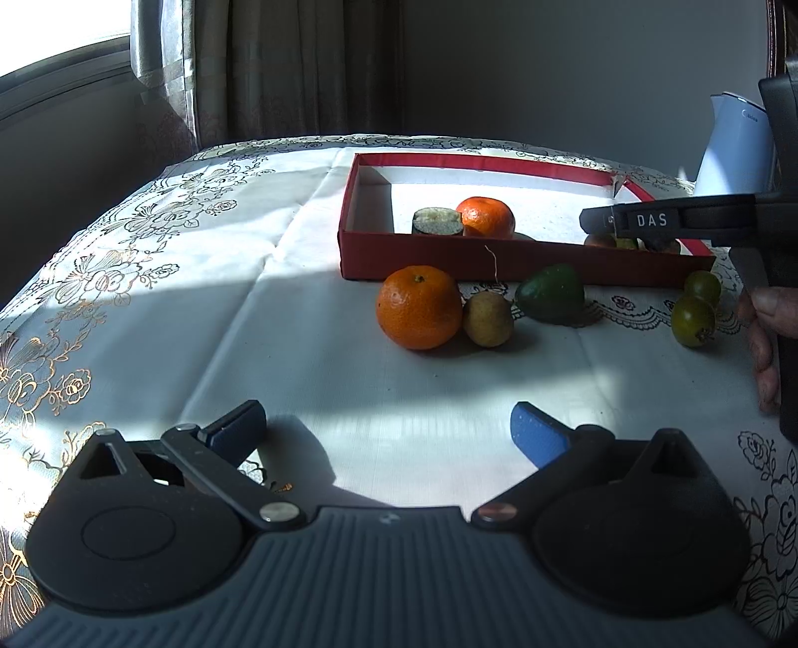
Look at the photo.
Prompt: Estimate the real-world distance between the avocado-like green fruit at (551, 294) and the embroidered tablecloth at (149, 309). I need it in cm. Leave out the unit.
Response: 25.3

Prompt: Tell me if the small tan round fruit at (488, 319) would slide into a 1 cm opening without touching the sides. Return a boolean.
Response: False

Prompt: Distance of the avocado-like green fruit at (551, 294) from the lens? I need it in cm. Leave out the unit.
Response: 19.7

